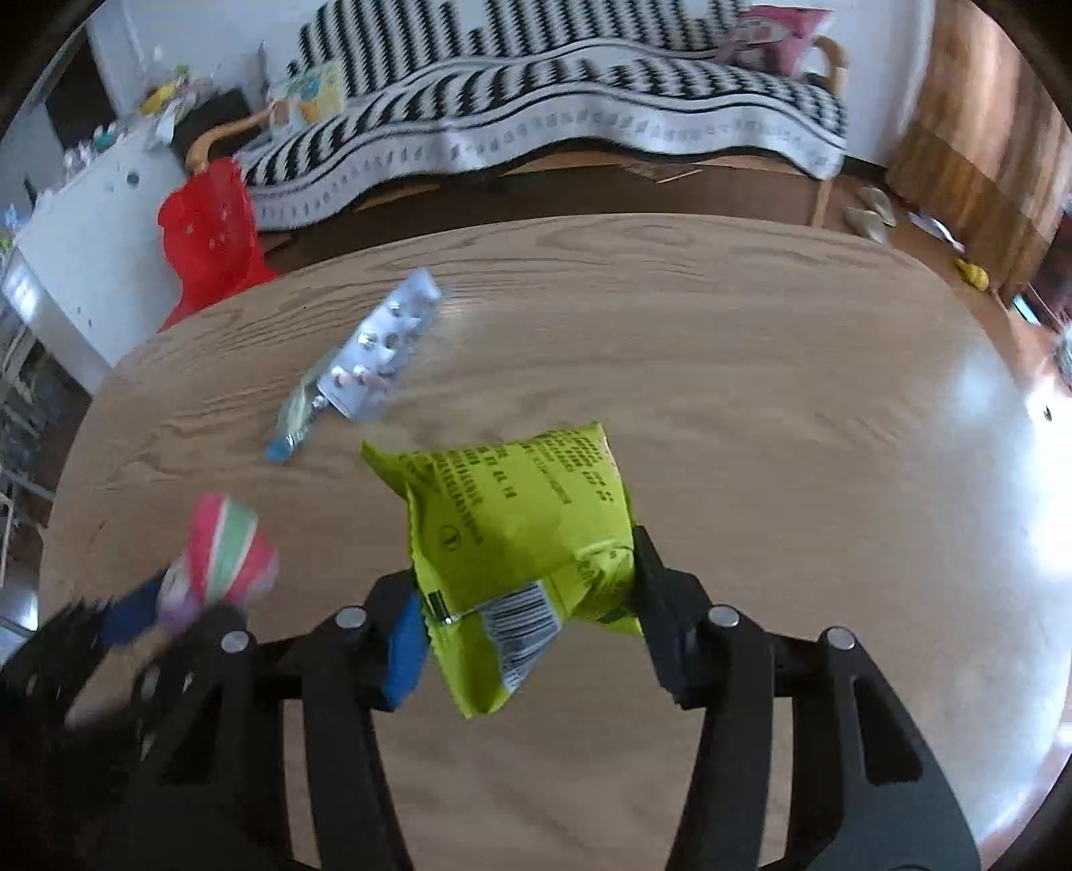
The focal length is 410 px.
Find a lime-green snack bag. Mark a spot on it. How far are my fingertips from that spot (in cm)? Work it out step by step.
Where the fingertips would meet: at (541, 552), depth ≈ 12.9 cm
Lime-green snack bag: at (519, 530), depth ≈ 9.4 cm
Ahead = object depth − fingertip depth = 9.4 − 12.9 = -3.5 cm
Right of the fingertips ≈ -0.5 cm
Down from the fingertips ≈ -1.5 cm
Straight-line distance = √(ahead² + right² + down²) = √((-3.5)² + (-0.5)² + (-1.5)²) = 3.8 cm
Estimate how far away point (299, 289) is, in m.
0.327
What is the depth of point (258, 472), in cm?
22.6
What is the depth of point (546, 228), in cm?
30.6
